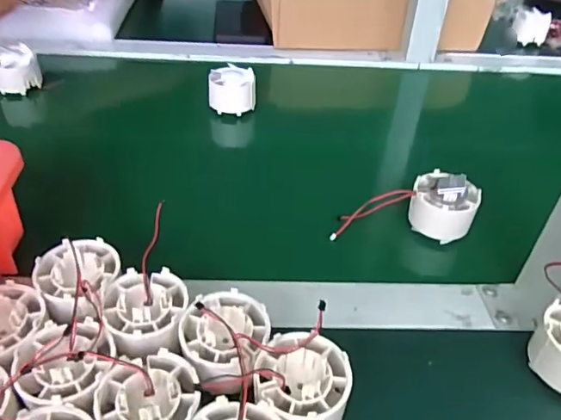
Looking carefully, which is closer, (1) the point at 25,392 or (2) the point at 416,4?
(1) the point at 25,392

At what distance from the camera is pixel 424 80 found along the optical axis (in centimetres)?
72.8

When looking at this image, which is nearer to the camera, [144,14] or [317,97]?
[317,97]

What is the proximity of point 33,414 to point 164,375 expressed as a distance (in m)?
0.064

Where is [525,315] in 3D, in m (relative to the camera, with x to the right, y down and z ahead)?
(0.169, 0.073, 0.346)

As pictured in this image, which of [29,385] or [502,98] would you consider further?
[502,98]

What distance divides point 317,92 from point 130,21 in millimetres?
328

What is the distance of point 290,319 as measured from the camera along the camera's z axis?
33.1cm

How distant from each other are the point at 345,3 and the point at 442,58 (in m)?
0.160

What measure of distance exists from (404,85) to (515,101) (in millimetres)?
198

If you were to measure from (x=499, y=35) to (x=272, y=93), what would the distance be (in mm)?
452

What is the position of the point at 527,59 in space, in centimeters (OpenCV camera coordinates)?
(38.0, -23.0, 77.0)

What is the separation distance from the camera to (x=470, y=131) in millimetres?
834

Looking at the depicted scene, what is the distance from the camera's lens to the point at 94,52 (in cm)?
69.5

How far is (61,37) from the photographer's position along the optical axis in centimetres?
66.5

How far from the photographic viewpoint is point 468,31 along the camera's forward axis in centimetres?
73.6

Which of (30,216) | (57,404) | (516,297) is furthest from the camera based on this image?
(30,216)

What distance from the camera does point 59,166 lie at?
0.764m

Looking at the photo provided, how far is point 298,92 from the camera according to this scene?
76.6cm

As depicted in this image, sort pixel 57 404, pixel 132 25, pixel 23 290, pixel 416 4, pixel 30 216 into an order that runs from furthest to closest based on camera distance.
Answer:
1. pixel 132 25
2. pixel 30 216
3. pixel 416 4
4. pixel 23 290
5. pixel 57 404

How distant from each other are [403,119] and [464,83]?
0.422ft

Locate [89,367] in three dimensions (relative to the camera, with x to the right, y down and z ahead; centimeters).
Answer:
(-10.3, 8.5, 27.1)

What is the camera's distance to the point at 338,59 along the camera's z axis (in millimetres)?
710
